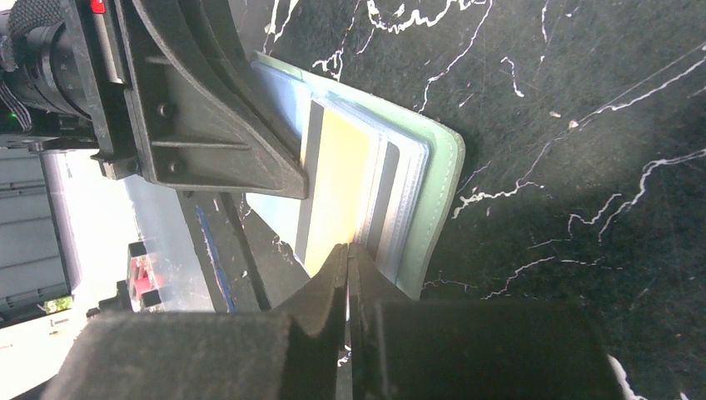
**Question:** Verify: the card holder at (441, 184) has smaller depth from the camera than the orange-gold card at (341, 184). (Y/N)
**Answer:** Y

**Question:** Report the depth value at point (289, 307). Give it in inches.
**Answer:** It's roughly 3.2 inches from the lens.

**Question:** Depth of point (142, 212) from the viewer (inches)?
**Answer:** About 27.2 inches from the camera.

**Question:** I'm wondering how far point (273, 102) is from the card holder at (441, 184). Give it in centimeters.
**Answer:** 11.3 centimeters or so.

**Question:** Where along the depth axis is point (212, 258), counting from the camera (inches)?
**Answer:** Depth: 14.6 inches.

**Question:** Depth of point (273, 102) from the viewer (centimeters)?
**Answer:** Estimated at 19.5 centimeters.

